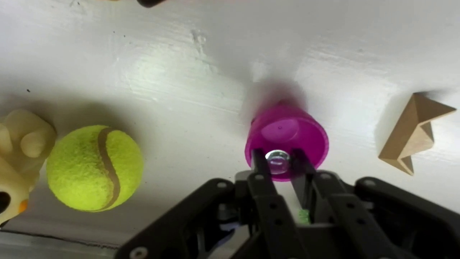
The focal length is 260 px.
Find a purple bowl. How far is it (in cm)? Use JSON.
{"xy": [311, 138], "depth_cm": 19.8}
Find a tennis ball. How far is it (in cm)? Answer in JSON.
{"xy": [95, 168], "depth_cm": 17.3}
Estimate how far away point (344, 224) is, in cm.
8.8
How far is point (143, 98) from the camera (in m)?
0.202
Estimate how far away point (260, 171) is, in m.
0.135
